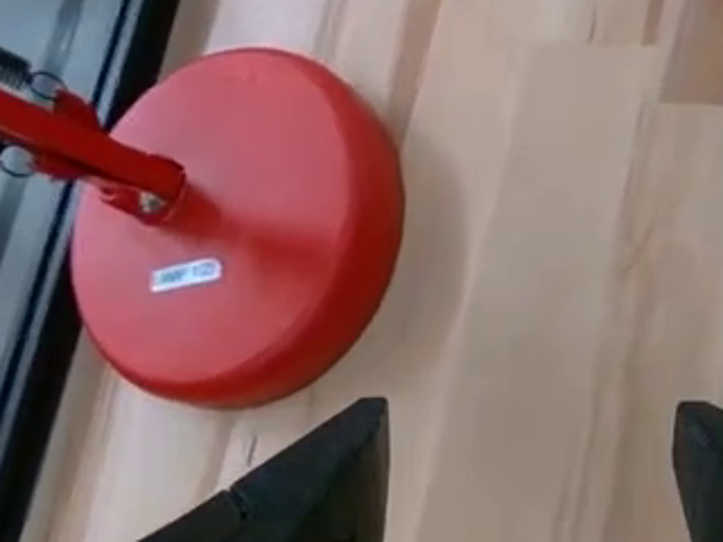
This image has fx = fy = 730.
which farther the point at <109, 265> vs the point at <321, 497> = the point at <109, 265>
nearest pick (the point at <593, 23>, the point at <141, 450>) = the point at <593, 23>
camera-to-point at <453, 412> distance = 10.1in
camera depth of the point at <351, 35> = 12.7in
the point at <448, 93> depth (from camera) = 11.4in
